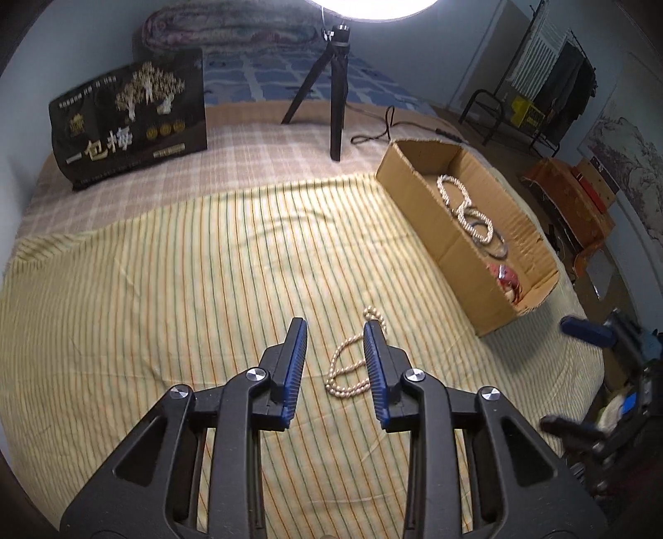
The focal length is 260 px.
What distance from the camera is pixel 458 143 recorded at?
52.2 cm

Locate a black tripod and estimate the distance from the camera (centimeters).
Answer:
(336, 91), 29.9 centimeters

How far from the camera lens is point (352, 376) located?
19.3 centimetres

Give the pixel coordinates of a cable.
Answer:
(388, 125)

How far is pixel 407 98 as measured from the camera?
0.686 meters

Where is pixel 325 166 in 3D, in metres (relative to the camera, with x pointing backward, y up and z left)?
(-0.335, 0.132, 0.010)

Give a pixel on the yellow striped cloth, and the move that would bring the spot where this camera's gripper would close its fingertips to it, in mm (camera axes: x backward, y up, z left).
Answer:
[165, 270], offset (-71, 27, 155)

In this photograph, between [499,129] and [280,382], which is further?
[499,129]

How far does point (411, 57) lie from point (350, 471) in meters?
2.072

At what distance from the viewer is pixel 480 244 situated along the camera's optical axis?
0.315 metres

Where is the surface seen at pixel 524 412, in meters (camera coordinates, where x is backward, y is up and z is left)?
(-0.196, -0.177, -0.226)

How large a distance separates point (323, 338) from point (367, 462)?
11.4 cm

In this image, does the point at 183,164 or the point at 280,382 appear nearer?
the point at 280,382

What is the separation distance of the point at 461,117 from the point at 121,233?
221.6cm

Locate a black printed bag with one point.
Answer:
(128, 120)

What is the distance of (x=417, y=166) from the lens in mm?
351

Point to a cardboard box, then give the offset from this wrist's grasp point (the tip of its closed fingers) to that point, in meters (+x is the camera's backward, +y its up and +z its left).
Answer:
(427, 216), offset (-0.138, 0.086, -0.105)

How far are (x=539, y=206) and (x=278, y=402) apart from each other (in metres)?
1.877

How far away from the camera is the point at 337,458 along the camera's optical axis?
154mm

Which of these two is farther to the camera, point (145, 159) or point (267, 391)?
point (145, 159)

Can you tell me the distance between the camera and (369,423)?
174 mm

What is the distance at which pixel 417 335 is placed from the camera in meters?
0.225

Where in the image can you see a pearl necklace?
(350,363)
